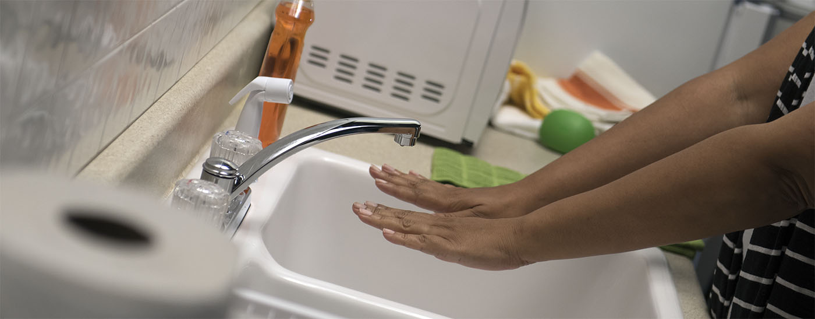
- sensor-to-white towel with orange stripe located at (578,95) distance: 1.9 metres.
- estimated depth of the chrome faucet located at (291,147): 1.0 metres.
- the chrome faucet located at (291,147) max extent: 0.2 metres.
